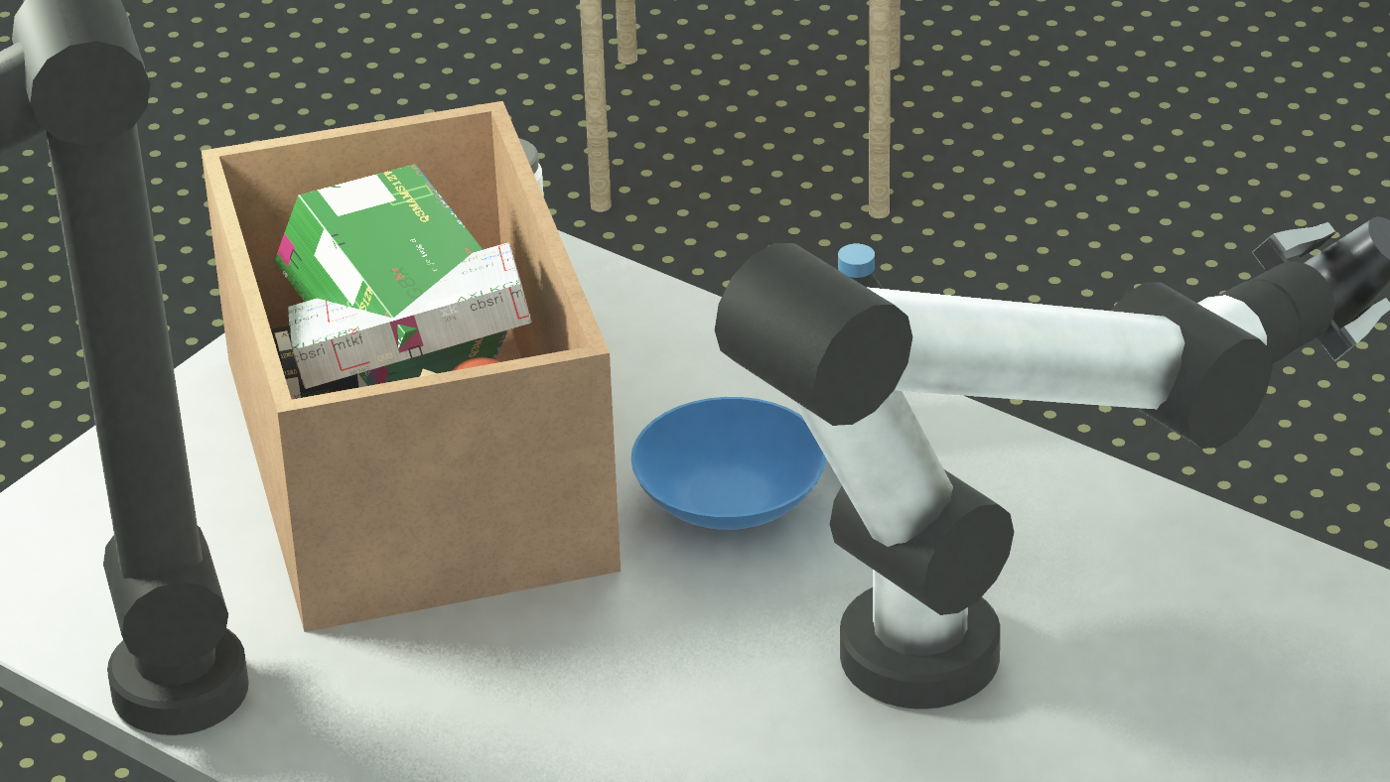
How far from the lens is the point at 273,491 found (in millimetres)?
2928

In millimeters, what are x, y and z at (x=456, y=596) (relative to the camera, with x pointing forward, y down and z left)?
(2895, 165, 191)

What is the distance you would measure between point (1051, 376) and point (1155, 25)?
105.91 inches

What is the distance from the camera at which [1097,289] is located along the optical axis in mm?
4747

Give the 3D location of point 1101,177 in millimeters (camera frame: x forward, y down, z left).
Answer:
(4958, -294, -558)

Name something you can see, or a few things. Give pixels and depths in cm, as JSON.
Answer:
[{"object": "bowl", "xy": [728, 461], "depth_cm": 302.8}, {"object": "cup", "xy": [1356, 268], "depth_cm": 297.5}]

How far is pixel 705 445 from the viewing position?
3.032 metres

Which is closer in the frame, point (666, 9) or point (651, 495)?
point (651, 495)

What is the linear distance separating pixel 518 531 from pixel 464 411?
13.3cm

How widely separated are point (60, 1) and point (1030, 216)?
2.584m

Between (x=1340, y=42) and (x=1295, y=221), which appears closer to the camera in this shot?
(x=1295, y=221)

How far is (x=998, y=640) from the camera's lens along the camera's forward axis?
279.6 cm

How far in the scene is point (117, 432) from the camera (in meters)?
2.629

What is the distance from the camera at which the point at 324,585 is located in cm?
285.2

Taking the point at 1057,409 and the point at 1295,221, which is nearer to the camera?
the point at 1057,409

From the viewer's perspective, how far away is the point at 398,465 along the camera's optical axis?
2.803 metres

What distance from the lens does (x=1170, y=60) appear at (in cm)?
519.5

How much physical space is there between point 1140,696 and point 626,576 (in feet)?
1.407
